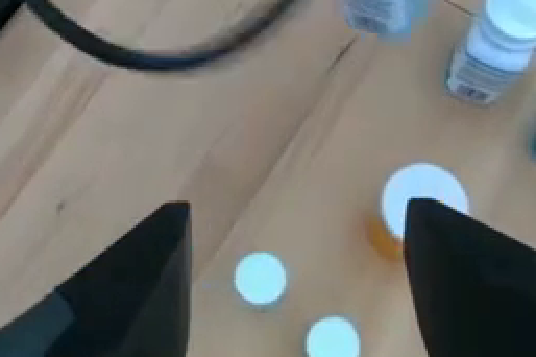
Turn the photo upside down with a half-turn. Is the white bottle near (516, 21) then to the right or left of the white cap near (259, 270)?
=> Left
Would a person facing the camera need to reach to their right to get the white bottle near (516, 21)?
=> No
